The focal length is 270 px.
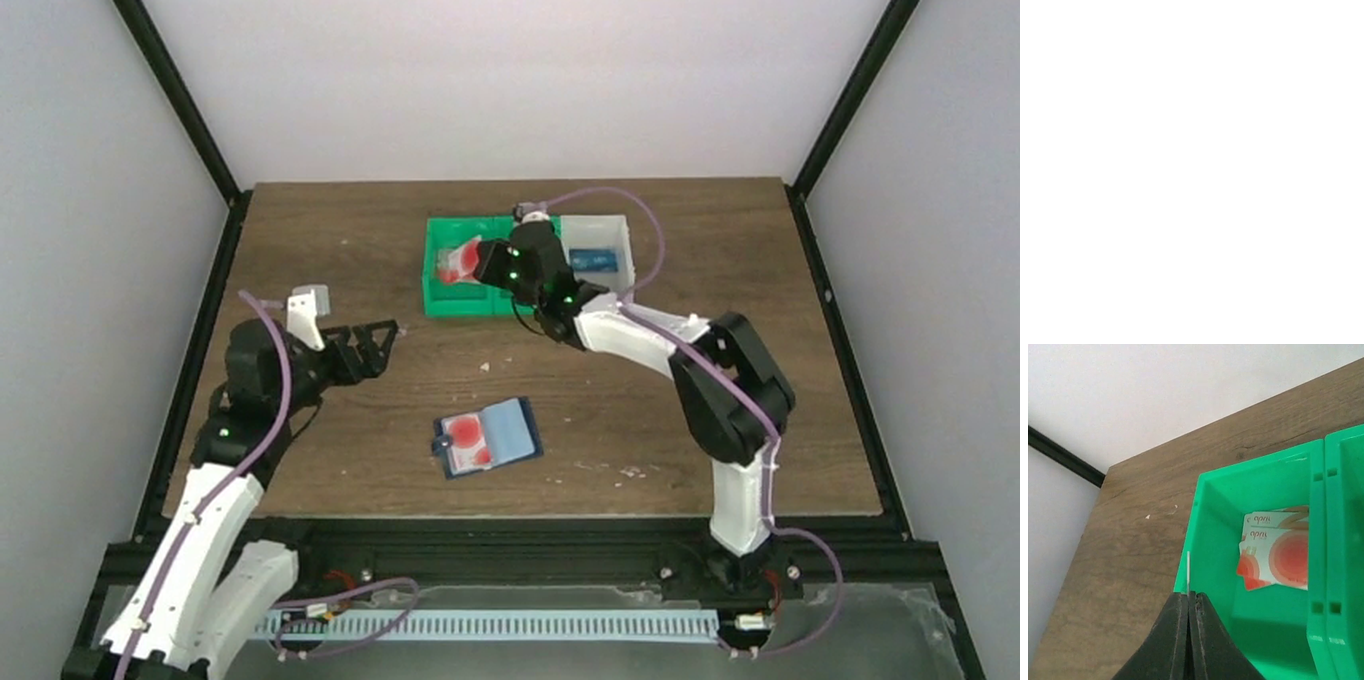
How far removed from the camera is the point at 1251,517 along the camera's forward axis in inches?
12.05

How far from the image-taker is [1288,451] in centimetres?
22.2

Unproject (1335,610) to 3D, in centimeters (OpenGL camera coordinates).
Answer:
(7.4, -5.3, -14.8)

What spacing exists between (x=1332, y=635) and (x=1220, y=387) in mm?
356

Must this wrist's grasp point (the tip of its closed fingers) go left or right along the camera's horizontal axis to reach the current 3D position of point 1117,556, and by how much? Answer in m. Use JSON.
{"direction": "left", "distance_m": 0.131}

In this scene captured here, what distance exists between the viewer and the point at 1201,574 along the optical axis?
245 mm

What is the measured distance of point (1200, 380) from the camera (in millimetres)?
394

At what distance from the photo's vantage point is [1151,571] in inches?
15.06

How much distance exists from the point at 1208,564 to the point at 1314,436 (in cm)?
19.1

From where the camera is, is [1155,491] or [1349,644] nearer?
[1349,644]

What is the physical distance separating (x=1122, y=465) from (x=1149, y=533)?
0.247 m

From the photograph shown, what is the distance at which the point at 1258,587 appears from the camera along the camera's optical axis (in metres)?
0.265

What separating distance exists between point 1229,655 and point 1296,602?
20.5 cm

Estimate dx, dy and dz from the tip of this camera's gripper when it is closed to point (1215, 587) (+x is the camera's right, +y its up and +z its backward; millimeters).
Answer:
(20, -37, -162)

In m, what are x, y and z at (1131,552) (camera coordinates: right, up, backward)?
(-0.104, -0.065, -0.434)

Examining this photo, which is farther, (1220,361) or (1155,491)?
(1155,491)

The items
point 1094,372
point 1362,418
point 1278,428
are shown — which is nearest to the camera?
point 1362,418

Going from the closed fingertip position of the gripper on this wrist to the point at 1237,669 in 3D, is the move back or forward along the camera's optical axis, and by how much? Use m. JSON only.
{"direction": "back", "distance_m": 0.042}

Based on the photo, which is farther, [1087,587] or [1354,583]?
[1087,587]

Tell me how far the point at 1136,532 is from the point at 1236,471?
253mm

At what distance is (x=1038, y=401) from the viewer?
0.494 metres

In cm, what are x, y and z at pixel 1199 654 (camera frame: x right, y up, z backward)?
(0.1, -3.2, -6.1)

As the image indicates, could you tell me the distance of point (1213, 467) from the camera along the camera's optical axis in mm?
404

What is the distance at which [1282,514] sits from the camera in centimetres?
28.3

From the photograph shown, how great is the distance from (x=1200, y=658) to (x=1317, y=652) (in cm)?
12.2

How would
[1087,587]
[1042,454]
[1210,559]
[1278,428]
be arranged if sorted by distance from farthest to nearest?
[1042,454]
[1087,587]
[1278,428]
[1210,559]

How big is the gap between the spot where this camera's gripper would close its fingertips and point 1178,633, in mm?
28
